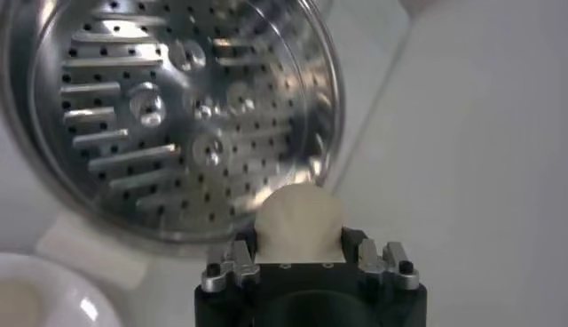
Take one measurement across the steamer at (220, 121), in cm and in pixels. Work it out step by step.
Physical span ≈ 29.1 cm
Edge pixels: (12, 121), (343, 121)
Span in pixels = 343 − 12 = 331 px
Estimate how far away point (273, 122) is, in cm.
36.2
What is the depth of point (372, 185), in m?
0.580
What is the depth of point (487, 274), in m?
0.623
